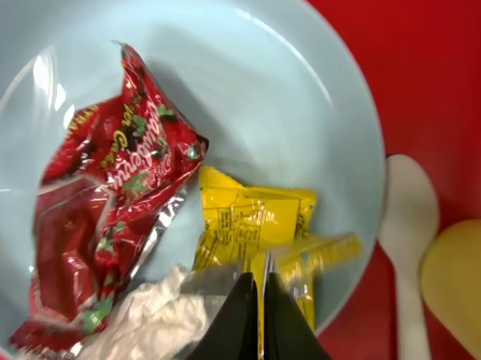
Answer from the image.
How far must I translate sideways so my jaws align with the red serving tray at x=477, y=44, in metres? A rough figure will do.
0.11 metres to the right
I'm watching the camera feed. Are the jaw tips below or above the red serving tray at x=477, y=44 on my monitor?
below
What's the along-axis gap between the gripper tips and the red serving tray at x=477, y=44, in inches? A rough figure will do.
4 inches
